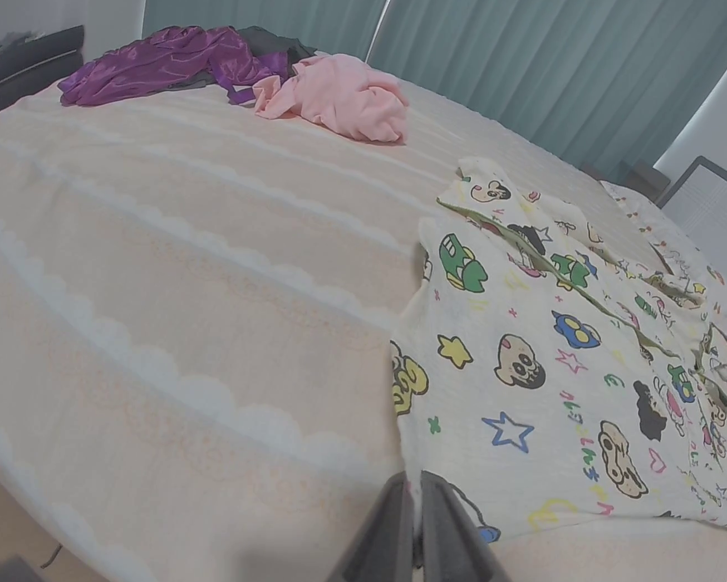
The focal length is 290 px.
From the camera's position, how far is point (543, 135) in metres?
1.263

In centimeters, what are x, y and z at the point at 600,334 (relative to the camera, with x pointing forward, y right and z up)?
(18.4, 19.2, -3.2)

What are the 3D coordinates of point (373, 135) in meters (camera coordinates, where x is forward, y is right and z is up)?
(0.344, 0.007, 0.195)

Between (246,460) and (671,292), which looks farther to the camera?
(671,292)

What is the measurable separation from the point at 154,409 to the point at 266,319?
0.210 ft

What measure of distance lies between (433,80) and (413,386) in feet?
5.354

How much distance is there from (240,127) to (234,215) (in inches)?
7.11

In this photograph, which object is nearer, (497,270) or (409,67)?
(497,270)

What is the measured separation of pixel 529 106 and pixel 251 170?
5.151ft

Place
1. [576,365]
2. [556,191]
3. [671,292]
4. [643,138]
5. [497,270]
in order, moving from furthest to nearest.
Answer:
[643,138], [556,191], [671,292], [497,270], [576,365]

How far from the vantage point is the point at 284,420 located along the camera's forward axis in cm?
10.8

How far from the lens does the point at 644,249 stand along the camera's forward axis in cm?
52.9

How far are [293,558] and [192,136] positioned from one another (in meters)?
0.348

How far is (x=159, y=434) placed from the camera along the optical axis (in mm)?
92

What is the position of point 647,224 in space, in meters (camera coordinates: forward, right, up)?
(0.639, 0.877, 0.246)

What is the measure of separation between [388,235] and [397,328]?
9.0 centimetres

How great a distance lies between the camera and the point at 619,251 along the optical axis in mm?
418

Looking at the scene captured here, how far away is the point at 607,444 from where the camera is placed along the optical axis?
0.359 feet

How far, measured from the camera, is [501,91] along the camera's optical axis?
119.4 cm

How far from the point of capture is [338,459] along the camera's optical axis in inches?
3.99

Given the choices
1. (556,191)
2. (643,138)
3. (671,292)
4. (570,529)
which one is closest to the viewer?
(570,529)

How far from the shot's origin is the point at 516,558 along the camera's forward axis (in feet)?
0.231

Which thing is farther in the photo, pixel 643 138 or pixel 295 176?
pixel 643 138
